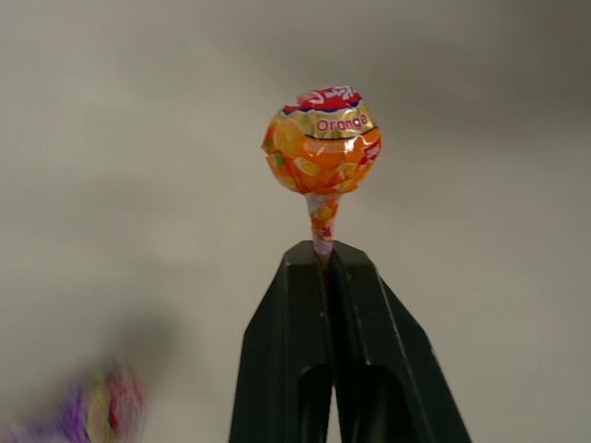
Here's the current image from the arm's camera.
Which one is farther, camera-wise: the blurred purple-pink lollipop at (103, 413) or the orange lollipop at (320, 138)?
the blurred purple-pink lollipop

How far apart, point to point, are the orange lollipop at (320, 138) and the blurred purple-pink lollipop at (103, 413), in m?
0.151 m

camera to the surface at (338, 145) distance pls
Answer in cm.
8.0 cm

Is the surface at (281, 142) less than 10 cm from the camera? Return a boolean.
true

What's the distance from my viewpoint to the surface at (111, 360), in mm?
159 mm

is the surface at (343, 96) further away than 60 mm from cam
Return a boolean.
true

